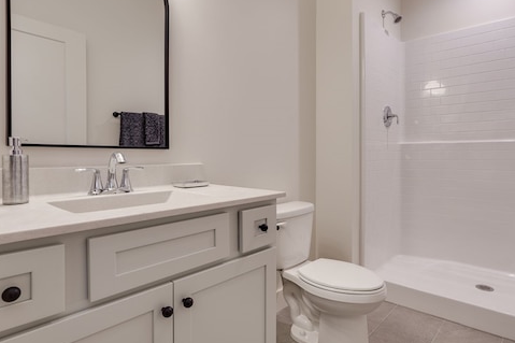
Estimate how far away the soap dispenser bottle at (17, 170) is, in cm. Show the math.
Endpoints: (15, 136), (15, 205)
Actual span ≈ 19.3 cm
Apparent span = 205 - 136 = 69 px
Focal length ≈ 320 px
Distance from the camera = focal length * actual span / apparent span = 320 * 19.3 / 69 = 89.5 cm
